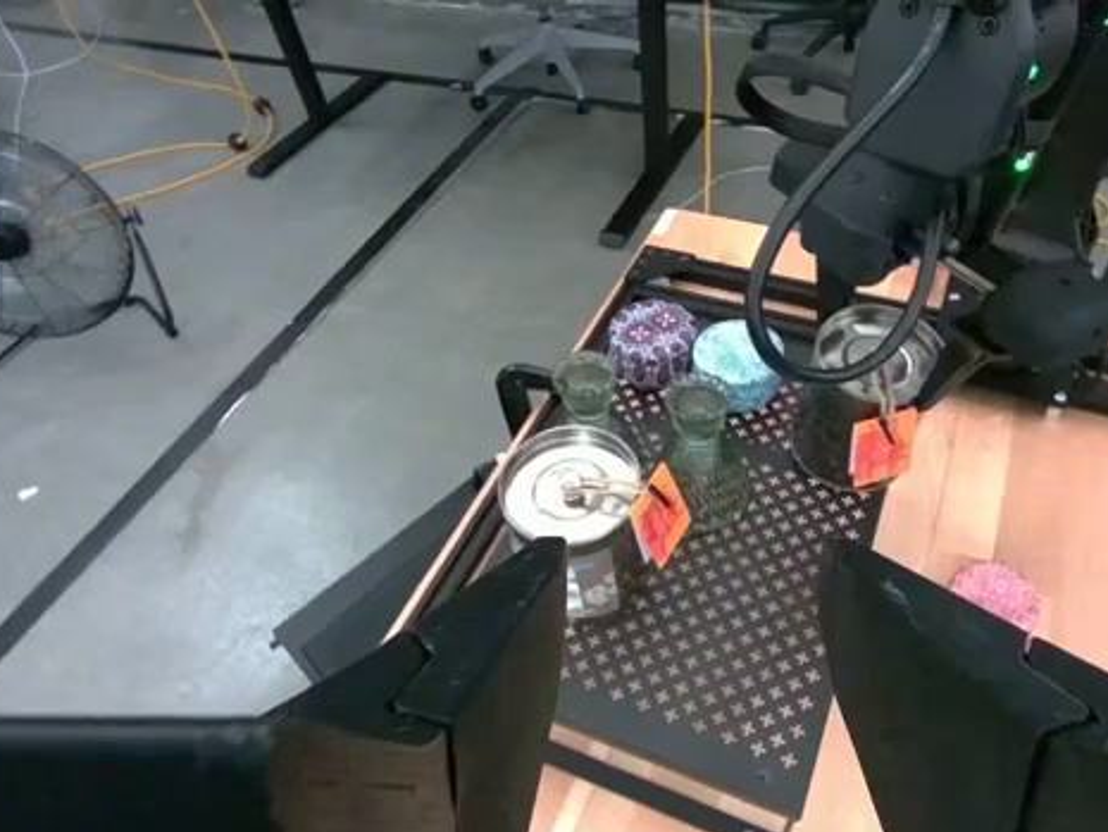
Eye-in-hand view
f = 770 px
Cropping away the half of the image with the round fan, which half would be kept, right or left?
Right
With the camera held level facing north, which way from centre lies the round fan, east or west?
West
